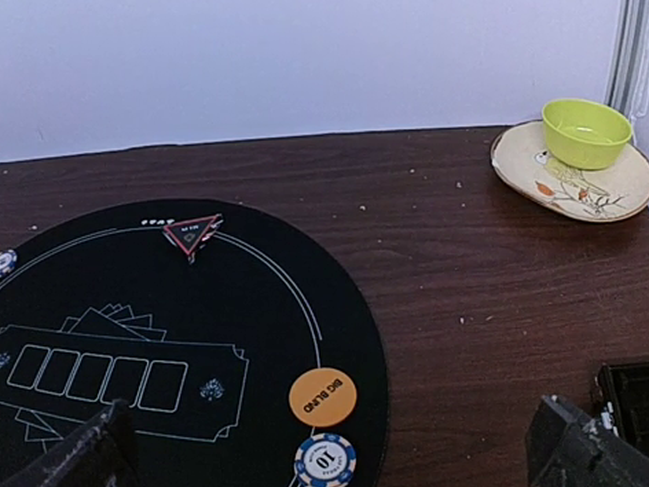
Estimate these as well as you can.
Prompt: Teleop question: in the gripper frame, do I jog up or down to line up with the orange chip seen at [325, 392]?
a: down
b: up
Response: a

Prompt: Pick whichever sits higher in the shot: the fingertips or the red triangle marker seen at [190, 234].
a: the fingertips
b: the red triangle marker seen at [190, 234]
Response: b

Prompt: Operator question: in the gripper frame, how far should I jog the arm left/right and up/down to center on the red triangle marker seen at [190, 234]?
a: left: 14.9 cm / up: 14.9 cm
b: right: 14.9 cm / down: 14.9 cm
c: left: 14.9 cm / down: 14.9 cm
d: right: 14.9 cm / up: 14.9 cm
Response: c

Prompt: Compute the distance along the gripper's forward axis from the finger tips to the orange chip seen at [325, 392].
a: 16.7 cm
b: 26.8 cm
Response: a

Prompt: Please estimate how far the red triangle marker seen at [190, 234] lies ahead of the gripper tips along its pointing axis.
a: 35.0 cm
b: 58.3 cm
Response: a

